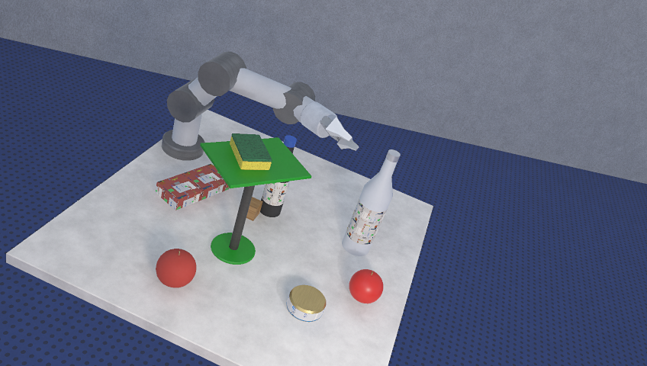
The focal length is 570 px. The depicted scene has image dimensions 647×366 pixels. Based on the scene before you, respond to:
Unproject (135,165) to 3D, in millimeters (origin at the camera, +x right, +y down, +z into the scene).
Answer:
(-506, -48, 1537)

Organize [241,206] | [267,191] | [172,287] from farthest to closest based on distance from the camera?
[267,191] → [241,206] → [172,287]

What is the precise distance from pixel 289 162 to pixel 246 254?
0.863 ft

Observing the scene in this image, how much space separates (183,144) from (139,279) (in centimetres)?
50.3

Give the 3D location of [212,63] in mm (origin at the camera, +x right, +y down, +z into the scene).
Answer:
(-280, -301, 1442)

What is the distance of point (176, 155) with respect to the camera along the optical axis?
1.602 meters

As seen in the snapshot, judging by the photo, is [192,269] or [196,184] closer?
[192,269]

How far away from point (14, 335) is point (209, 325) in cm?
105.9

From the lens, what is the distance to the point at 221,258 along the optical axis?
1329 millimetres

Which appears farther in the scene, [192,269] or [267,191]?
[267,191]

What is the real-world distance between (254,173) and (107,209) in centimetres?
42.1

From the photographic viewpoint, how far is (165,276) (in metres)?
1.183

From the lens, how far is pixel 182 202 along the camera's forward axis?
143.6 cm

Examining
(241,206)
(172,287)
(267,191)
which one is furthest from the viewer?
(267,191)

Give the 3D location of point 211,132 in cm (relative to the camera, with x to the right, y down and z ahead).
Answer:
(-34.9, -15.8, 178.2)

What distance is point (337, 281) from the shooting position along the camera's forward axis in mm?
1389

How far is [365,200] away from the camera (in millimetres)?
1407

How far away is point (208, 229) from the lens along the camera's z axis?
4.622 feet

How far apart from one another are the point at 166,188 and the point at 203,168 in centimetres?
14.3

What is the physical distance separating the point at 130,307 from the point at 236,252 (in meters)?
0.287

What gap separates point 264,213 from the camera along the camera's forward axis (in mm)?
1516

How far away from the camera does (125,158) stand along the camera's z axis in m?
2.805

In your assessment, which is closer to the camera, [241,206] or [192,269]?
[192,269]
